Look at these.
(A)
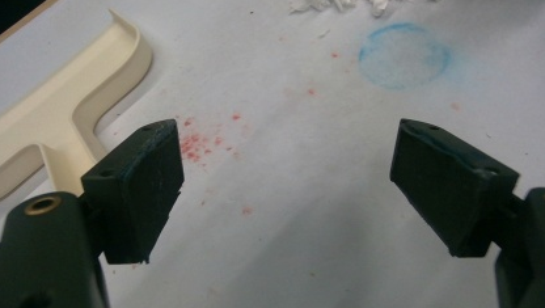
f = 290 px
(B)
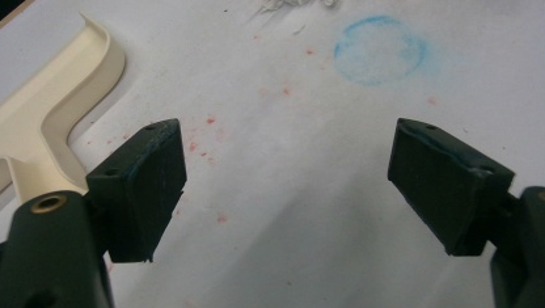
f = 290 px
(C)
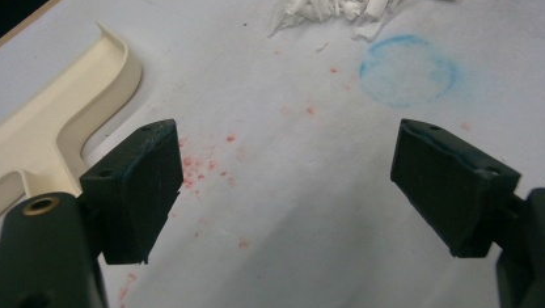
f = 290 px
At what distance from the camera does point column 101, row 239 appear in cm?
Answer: 7.0 centimeters
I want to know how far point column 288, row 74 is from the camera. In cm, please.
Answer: 17.0 centimeters
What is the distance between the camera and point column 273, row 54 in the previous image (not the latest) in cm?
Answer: 17.3 centimeters
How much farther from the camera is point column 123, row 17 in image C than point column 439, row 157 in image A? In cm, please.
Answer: 18.9 centimeters
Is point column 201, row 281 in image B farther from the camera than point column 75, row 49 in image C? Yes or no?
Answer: no
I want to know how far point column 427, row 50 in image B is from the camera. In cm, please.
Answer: 14.2 centimeters
